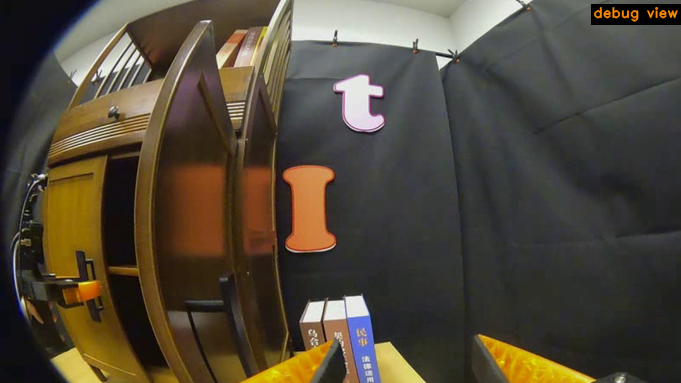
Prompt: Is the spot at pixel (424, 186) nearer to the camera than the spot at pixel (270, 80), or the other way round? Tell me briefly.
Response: The spot at pixel (270, 80) is closest.

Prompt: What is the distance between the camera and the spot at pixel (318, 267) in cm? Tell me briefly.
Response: Maybe 90.3 cm.

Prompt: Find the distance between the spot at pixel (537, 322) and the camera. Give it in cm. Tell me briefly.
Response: Maybe 53.6 cm.

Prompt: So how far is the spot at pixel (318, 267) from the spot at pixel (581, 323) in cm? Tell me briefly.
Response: My estimate is 83.0 cm.

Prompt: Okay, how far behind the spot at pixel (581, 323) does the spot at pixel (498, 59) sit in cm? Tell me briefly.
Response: I'd say 39.6 cm.

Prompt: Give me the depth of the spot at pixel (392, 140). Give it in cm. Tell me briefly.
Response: Maybe 100.7 cm.

